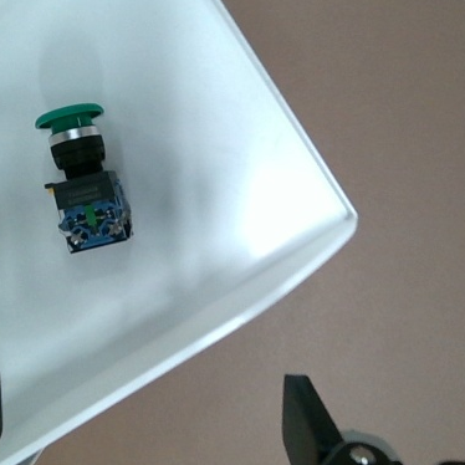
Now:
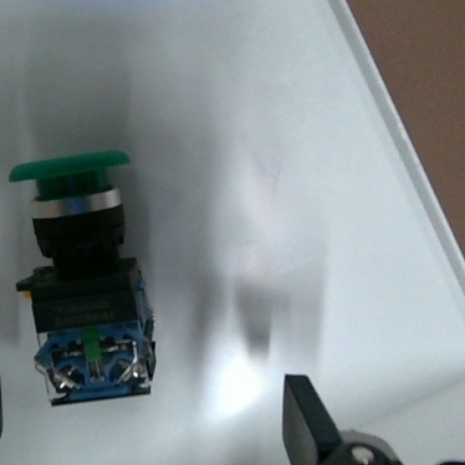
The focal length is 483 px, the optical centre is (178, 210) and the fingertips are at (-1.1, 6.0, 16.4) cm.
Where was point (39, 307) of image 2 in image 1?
[58, 195]
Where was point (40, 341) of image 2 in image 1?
[60, 215]
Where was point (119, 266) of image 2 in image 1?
[103, 171]
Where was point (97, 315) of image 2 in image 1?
[91, 195]
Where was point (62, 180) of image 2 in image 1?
[64, 120]
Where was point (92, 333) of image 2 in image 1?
[89, 207]
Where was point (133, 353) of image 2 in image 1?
[114, 217]
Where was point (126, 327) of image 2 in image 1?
[109, 202]
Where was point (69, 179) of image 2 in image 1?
[68, 119]
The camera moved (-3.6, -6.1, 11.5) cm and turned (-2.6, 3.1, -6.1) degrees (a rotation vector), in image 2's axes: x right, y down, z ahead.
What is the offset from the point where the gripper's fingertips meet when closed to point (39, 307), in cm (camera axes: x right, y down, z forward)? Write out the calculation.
Match in image 1: (58, 195)
Lens distortion: small
With the camera's turn undone = (58, 195) rotated by (2.6, -3.1, 6.1) degrees = (33, 158)
Disparity in y = 158 - 307 = -149 px
Pixels from centre = 158 - 210 = -52 px
Depth = (focal length · move down - pixels from centre · move ahead) / disparity = (483 · (-6.1) - (-52) · 11.5) / (-149) = (-2946.3 - (-598)) / (-149) = -2348.3 / (-149) = 15.8 cm
Right of the camera = (x - centre x) · depth / focal length = (39 - 178) · 15.8 / 483 = -4.5 cm
Down from the camera = (y - centre y) · depth / focal length = (307 - 210) · 15.8 / 483 = 3.2 cm
Offset = (right, down, depth) - fingertips = (-4.5, 3.2, 15.8) - (-1.1, 6.0, 16.4) = (-3.4, -2.8, -0.6) cm
If I closed now, would that point be between the fingertips? no
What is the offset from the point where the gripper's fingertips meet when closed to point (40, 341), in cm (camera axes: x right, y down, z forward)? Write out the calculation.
Match in image 1: (60, 215)
Lens distortion: small
With the camera's turn undone = (60, 215) rotated by (2.6, -3.1, 6.1) degrees = (33, 179)
Disparity in y = 179 - 341 = -162 px
Pixels from centre = 179 - 210 = -31 px
Depth = (focal length · move down - pixels from centre · move ahead) / disparity = (483 · (-6.1) - (-31) · 11.5) / (-162) = (-2946.3 - (-356.5)) / (-162) = -2589.8 / (-162) = 16.0 cm
Right of the camera = (x - centre x) · depth / focal length = (40 - 178) · 16.0 / 483 = -4.6 cm
Down from the camera = (y - centre y) · depth / focal length = (341 - 210) · 16.0 / 483 = 4.3 cm
Offset = (right, down, depth) - fingertips = (-4.6, 4.3, 16.0) - (-1.1, 6.0, 16.4) = (-3.5, -1.7, -0.4) cm
If I closed now, would that point be between the fingertips? maybe
